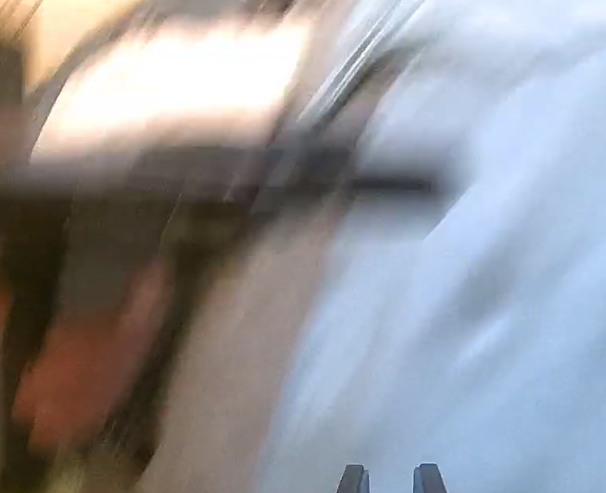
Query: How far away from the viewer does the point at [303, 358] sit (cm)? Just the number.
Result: 31.9
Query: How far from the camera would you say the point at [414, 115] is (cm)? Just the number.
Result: 32.7
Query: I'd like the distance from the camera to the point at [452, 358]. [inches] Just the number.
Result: 8.5
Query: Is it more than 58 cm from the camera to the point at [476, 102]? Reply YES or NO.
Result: NO
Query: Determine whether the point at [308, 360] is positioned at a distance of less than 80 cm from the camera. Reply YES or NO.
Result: YES
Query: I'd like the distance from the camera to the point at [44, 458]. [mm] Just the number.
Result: 204
